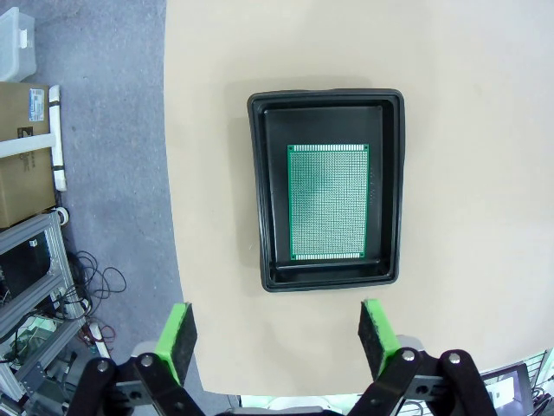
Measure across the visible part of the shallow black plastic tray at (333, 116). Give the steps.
Physical size ~ 13.4 cm
Edge pixels: (257, 192), (401, 185)
Apparent size = sqrt((401 - 257)**2 + (192 - 185)**2) = 144 px
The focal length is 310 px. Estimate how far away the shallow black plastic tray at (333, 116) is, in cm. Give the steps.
Depth = focal length * physical size / apparent size = 310 * 13.4 / 144 = 28.8 cm
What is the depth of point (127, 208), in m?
1.236
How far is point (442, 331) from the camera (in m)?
0.358
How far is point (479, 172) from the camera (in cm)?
29.6
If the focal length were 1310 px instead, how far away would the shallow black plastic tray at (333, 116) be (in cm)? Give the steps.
Depth = focal length * physical size / apparent size = 1310 * 13.4 / 144 = 121.9 cm
